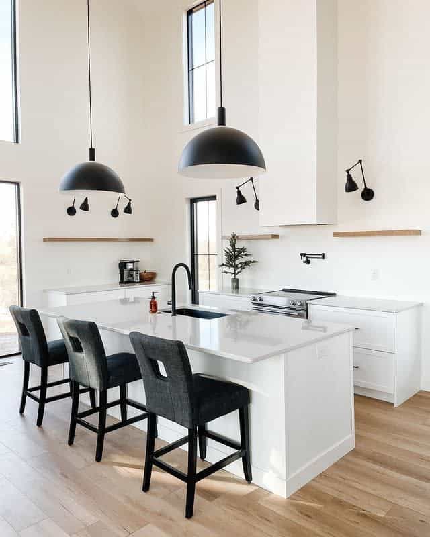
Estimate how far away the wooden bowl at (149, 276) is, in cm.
697.7
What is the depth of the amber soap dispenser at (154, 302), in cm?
360.2
